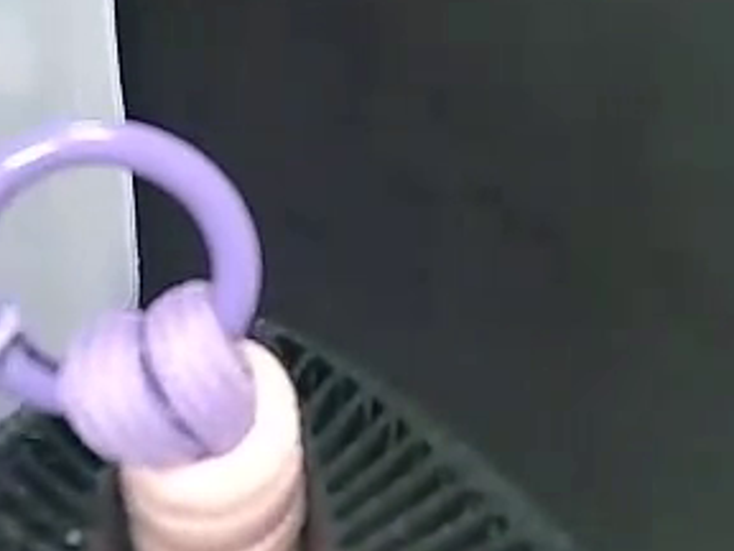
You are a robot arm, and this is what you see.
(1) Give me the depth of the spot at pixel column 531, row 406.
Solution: The range from the camera to the spot at pixel column 531, row 406 is 34.5 centimeters.
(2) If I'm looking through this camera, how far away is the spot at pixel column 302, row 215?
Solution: Relative to the camera, the spot at pixel column 302, row 215 sits at a depth of 31.7 centimeters.
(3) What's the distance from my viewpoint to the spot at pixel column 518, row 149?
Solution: In this image, the depth of the spot at pixel column 518, row 149 is roughly 33.8 centimeters.
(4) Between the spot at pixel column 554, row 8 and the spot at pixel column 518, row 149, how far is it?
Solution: In the real scene, the spot at pixel column 518, row 149 and the spot at pixel column 554, row 8 are separated by 4.3 centimeters, point to point.
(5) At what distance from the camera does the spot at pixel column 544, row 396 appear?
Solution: In camera coordinates, the spot at pixel column 544, row 396 has a depth of 34.6 centimeters.
